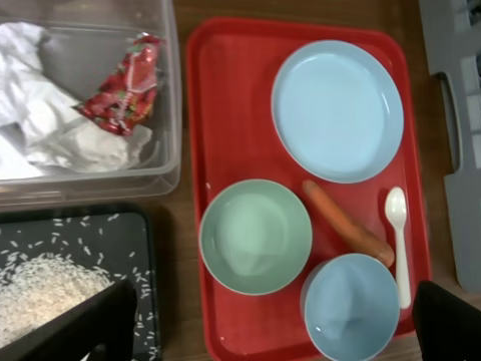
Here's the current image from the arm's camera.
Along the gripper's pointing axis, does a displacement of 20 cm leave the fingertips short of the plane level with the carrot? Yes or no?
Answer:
Yes.
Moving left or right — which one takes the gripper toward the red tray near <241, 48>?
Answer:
left
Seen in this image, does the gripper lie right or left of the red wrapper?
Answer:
right
